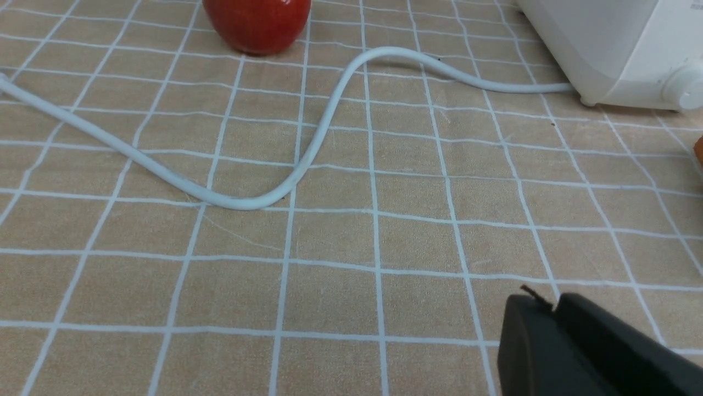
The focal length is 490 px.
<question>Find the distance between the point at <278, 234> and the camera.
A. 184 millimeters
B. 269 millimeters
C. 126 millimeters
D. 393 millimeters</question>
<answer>B. 269 millimeters</answer>
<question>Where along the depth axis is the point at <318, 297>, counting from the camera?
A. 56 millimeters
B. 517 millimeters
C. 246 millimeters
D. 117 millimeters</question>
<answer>C. 246 millimeters</answer>
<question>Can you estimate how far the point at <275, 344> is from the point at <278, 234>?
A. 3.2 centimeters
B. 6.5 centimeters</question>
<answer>B. 6.5 centimeters</answer>
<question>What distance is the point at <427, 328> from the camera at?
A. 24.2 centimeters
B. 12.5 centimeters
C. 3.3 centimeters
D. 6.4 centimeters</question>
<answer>A. 24.2 centimeters</answer>
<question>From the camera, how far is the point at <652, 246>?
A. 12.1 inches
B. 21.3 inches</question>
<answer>A. 12.1 inches</answer>
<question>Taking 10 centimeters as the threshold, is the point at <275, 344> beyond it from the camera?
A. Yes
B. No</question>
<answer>A. Yes</answer>
